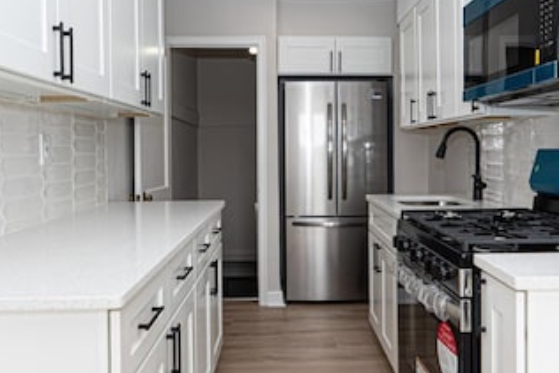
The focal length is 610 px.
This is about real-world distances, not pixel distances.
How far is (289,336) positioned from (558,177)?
216 centimetres

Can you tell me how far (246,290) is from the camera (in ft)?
17.8

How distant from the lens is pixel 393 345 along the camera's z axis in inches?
125

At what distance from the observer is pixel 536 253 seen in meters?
1.67

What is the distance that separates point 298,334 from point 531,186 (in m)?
1.96

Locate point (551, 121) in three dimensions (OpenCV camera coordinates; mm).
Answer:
(1192, -289, 2657)

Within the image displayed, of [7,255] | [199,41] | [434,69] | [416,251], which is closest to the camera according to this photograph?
[7,255]

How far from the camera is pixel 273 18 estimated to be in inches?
183

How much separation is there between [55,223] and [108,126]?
1.04 meters

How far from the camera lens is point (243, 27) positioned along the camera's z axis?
4.64m

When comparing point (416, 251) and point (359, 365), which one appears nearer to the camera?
point (416, 251)

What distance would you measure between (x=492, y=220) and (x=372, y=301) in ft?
5.67

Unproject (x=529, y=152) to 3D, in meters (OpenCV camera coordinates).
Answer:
(1.19, -0.16, 2.89)

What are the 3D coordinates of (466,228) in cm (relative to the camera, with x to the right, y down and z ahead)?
(62, 14, 203)

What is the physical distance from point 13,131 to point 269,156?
8.59 feet

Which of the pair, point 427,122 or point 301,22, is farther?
point 301,22

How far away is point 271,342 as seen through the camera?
12.7ft

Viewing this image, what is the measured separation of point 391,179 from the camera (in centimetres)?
478

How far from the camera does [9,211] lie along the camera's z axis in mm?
2240

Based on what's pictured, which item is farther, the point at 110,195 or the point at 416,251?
the point at 110,195

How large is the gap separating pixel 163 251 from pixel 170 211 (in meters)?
1.24

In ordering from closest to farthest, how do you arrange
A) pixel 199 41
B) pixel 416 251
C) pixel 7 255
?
pixel 7 255
pixel 416 251
pixel 199 41

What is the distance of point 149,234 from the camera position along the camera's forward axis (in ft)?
7.20
